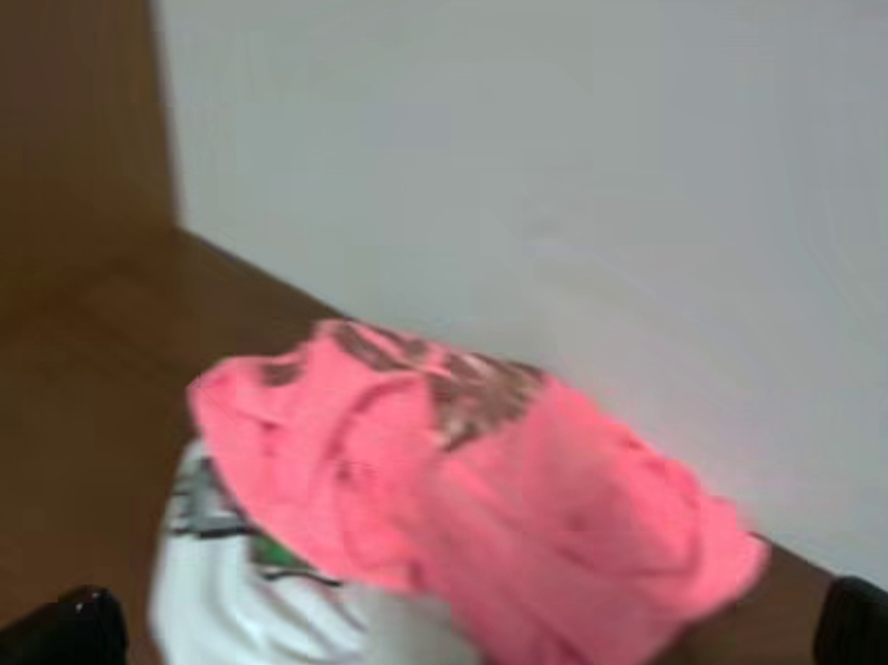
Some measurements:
[INFO] left or right the cloth at 418,458: left
[INFO] depth at the cloth at 418,458 (centimetres): 46.7
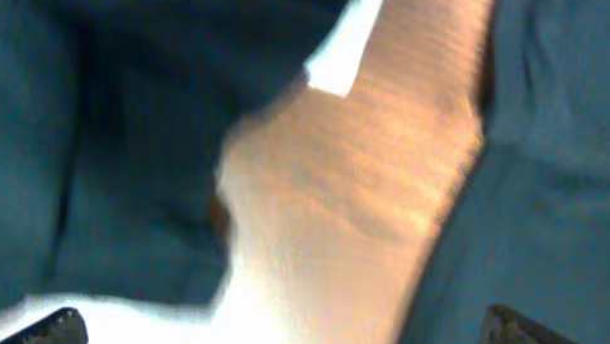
[INFO] left or right the cloth at 557,248: right
[INFO] depth at the cloth at 557,248 (centimetres): 23.4
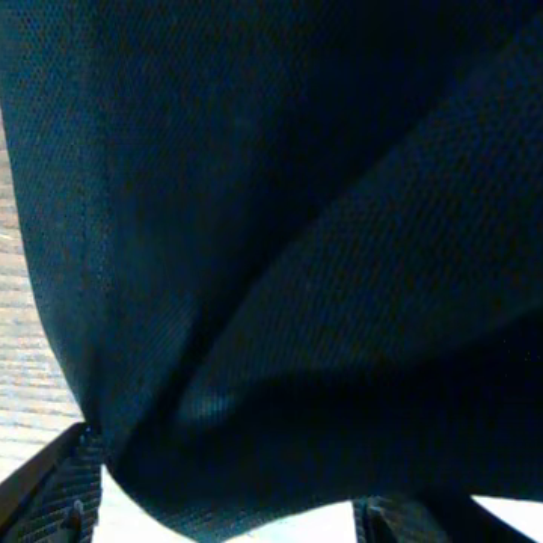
[INFO] left or right the black cloth at 356,190: right
[INFO] depth at the black cloth at 356,190 (centimetres): 7.5
